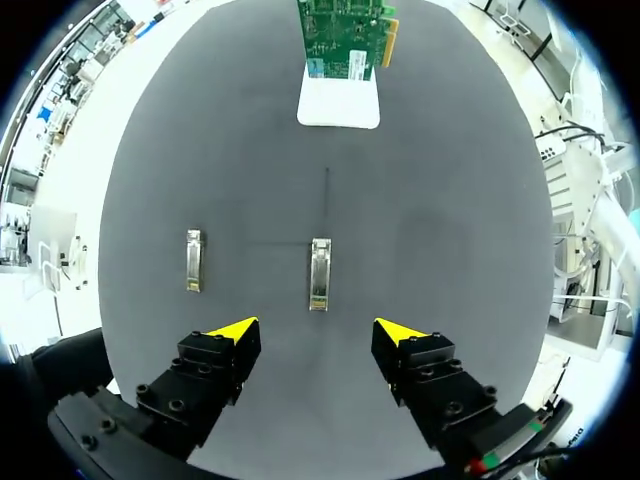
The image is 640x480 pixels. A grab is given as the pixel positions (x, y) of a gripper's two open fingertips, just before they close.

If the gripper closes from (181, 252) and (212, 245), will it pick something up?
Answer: Yes

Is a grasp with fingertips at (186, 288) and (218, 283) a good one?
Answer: No

